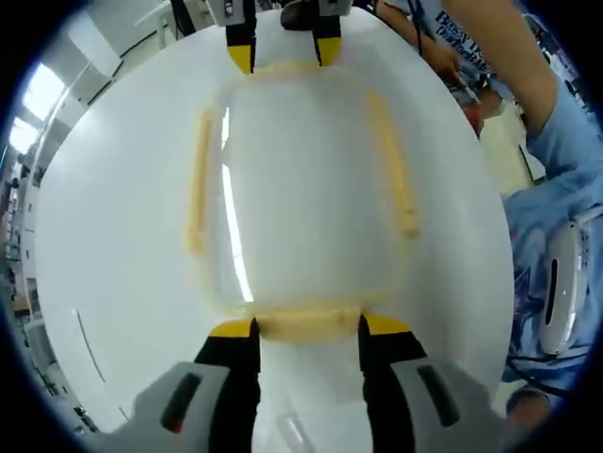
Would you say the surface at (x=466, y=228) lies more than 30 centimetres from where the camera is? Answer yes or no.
No.
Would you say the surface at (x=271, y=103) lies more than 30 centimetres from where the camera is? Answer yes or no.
No.
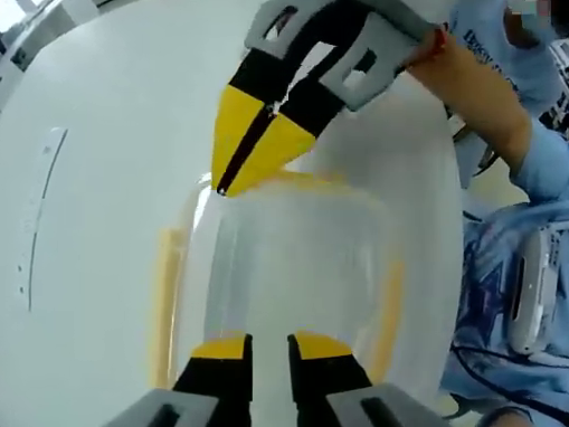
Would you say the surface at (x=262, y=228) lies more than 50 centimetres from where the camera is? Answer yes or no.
No.
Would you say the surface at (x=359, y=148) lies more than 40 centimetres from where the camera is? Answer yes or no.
No.
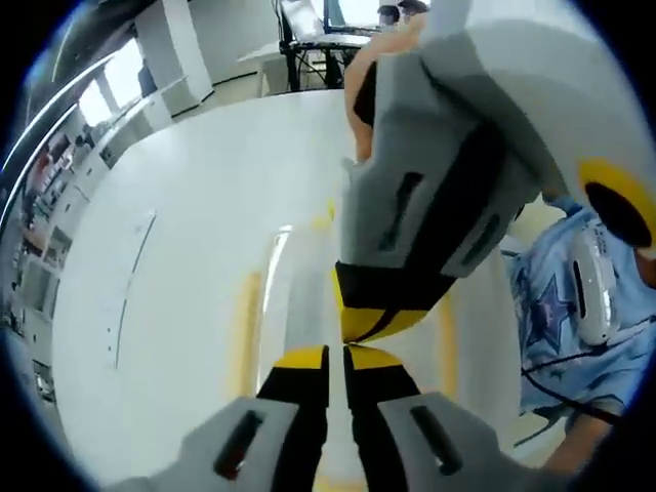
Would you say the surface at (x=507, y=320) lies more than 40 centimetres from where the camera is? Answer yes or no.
No.
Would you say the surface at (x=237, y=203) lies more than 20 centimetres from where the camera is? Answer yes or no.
Yes.
